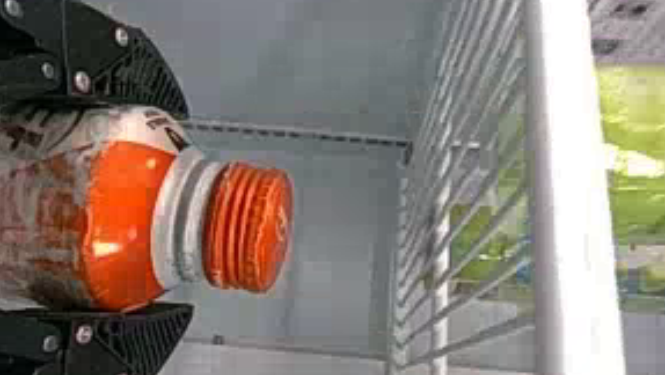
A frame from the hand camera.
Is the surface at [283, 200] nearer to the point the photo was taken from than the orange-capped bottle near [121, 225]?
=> no
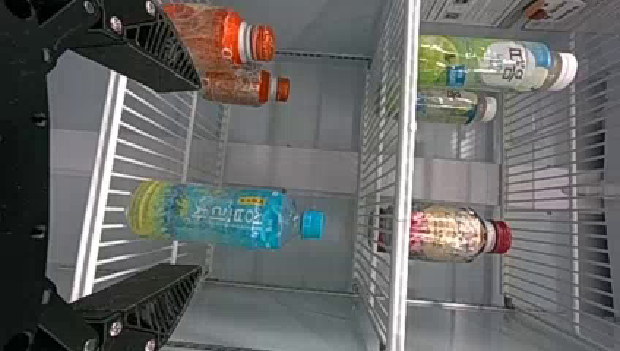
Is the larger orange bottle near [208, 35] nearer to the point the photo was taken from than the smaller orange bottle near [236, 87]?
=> yes
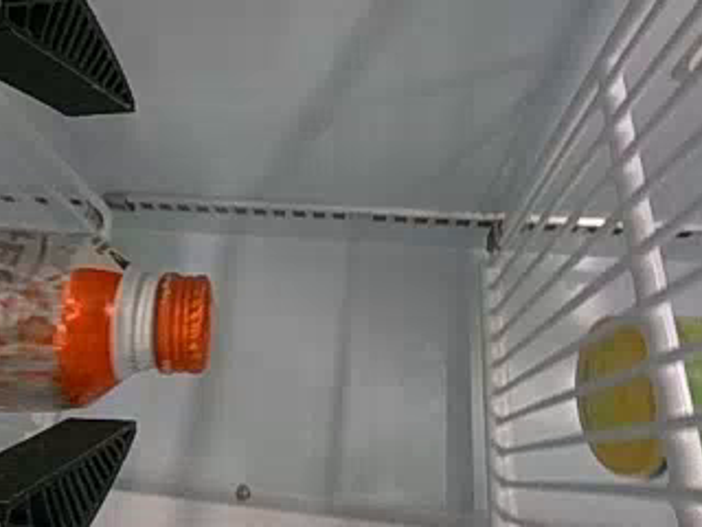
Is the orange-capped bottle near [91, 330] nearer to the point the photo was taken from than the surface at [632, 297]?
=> yes
